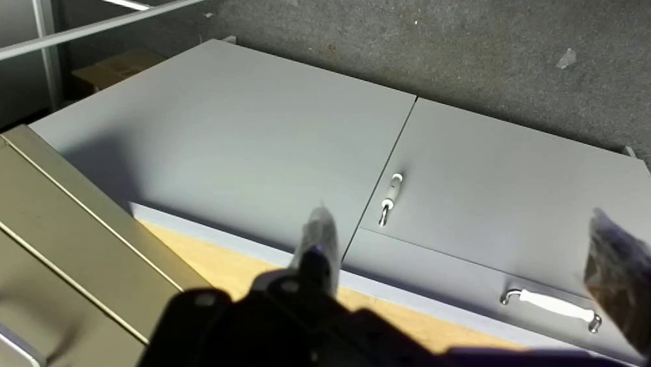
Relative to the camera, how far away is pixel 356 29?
4.190 ft

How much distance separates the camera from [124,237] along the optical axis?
2.079ft

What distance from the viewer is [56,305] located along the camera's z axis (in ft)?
1.777

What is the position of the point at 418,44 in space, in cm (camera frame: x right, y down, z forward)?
(24.3, -36.2, 124.4)

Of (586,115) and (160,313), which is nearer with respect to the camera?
(160,313)

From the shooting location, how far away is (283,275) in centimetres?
11.9

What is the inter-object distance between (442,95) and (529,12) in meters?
0.289

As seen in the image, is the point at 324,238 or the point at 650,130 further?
the point at 650,130

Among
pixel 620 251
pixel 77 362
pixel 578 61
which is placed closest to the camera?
pixel 620 251

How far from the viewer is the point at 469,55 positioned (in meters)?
1.216

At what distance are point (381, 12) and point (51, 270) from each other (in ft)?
3.201

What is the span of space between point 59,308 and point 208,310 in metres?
0.521

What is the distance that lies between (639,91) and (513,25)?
354 millimetres

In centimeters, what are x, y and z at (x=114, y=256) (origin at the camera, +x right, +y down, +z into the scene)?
(-25.9, 9.1, 61.0)

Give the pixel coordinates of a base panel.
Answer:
(47, 219)

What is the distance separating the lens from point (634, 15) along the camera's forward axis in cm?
107.1

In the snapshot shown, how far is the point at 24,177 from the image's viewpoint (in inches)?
23.85

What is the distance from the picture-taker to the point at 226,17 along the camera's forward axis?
139.7cm
